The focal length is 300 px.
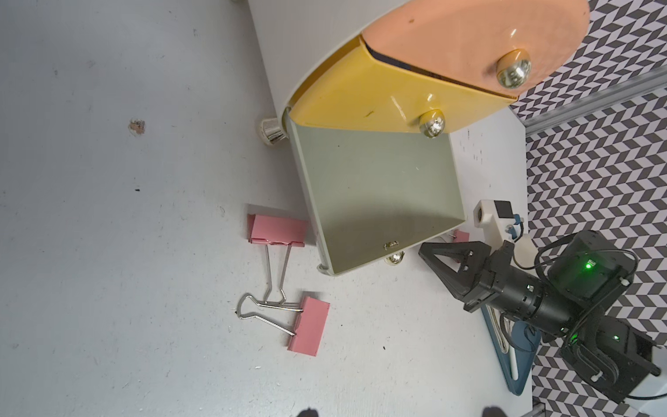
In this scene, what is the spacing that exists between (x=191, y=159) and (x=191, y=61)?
8.2 centimetres

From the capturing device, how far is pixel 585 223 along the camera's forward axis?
0.66 m

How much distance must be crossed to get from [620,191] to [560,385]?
1.543ft

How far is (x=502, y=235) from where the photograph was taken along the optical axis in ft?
1.17

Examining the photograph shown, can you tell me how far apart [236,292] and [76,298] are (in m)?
0.10

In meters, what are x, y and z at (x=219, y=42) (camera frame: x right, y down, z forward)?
(-0.100, -0.140, 0.317)

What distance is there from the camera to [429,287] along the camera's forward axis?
44.0cm

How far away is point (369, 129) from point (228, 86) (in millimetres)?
142

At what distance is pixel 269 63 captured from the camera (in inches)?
9.06

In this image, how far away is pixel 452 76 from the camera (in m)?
0.21

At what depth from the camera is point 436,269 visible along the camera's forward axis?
0.36m

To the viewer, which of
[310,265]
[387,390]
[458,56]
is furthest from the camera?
[387,390]

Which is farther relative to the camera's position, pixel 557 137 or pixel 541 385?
pixel 557 137

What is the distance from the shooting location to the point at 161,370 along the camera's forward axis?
9.34 inches

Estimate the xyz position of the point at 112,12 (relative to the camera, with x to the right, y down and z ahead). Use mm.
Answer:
(-159, -133, 274)

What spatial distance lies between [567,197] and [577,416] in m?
0.51

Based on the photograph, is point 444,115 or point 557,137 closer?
point 444,115

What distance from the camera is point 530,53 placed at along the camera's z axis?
0.653 ft

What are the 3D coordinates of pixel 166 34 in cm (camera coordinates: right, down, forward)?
(-13.2, -13.1, 29.2)

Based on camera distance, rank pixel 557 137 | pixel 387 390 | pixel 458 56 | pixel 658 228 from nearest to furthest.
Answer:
pixel 458 56
pixel 387 390
pixel 658 228
pixel 557 137

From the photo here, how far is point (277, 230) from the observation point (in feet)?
0.98

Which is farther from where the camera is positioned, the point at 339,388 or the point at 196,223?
the point at 339,388

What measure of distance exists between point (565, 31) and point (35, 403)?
0.40m
